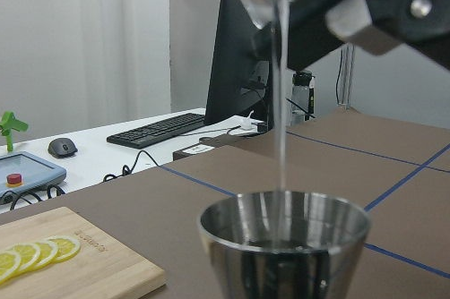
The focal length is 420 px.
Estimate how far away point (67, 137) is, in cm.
136.4
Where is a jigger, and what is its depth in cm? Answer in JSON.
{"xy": [283, 267], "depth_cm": 14.3}
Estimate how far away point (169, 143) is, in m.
1.33
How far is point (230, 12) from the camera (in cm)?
97.7
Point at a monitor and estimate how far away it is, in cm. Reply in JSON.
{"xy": [240, 80], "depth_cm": 115.3}
